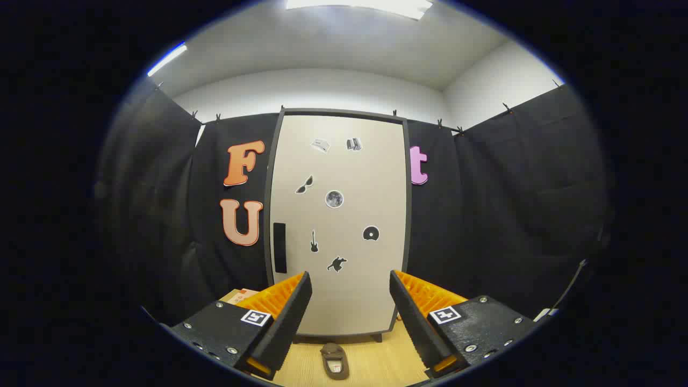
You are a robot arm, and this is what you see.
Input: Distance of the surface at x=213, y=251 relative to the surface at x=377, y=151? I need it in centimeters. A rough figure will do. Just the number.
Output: 112
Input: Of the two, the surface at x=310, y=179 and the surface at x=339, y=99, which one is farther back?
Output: surface at x=339, y=99
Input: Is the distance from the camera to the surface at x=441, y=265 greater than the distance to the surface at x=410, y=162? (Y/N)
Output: Y
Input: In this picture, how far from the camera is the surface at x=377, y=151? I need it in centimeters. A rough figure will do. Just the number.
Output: 45
